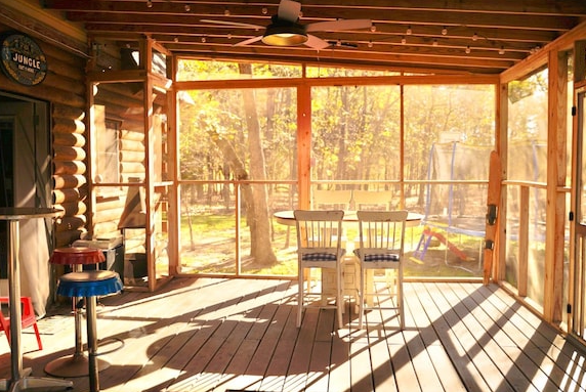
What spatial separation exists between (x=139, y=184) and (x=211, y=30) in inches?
75.3

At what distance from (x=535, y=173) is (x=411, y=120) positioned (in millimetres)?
2301

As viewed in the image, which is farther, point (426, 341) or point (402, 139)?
point (402, 139)

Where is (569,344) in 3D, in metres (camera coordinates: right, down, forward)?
(2.25, 1.21, 4.42)

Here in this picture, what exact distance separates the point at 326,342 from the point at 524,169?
3.10m

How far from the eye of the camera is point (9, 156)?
20.0 feet

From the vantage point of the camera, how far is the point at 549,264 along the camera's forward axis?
4.99 m

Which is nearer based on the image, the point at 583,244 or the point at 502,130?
the point at 583,244

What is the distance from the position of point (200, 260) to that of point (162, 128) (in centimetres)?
253

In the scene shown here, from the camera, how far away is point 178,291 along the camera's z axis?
20.4 feet

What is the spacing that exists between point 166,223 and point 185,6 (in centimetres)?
292

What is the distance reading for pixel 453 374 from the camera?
3.74 metres

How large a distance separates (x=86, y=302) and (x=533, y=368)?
3090mm

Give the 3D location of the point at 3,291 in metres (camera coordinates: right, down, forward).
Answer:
(-3.17, 1.04, 5.84)

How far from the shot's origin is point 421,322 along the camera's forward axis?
5.00 metres

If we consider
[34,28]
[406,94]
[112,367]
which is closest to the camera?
[112,367]

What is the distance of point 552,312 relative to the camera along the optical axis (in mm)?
4940

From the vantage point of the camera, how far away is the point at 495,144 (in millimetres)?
6577

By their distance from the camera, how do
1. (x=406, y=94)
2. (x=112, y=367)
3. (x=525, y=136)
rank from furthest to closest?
(x=406, y=94) > (x=525, y=136) > (x=112, y=367)

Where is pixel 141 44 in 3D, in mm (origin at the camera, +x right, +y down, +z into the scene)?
(-1714, -1719, 6028)

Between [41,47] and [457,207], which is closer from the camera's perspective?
[41,47]

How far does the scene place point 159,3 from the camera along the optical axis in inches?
203

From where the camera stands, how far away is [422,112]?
7.63 m
